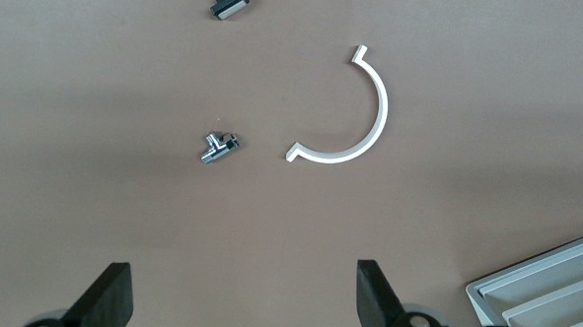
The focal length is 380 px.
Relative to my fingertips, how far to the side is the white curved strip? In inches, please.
right: 3.5 in

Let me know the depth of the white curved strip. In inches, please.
22.0 in

